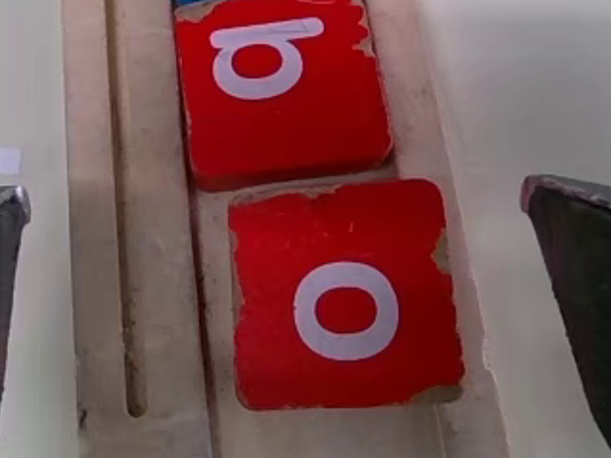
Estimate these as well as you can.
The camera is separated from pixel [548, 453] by 0.103 metres.
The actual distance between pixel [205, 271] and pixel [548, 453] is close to 0.050 metres.
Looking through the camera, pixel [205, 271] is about 0.105 metres away.
